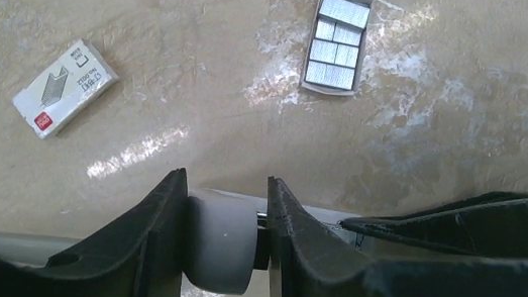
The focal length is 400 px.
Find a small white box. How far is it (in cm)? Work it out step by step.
Pixel: (80, 75)
Endpoints: (27, 121), (100, 57)
Apparent span = √((100 − 27)² + (121 − 57)²) = 97 px
Real span ≈ 5.5 cm
Distance = focal length × real span ÷ apparent span = 400 × 5.5 ÷ 97 = 22.7 cm
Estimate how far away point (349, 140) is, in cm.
22.6
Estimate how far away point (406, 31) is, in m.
0.226
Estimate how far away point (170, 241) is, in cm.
9.6
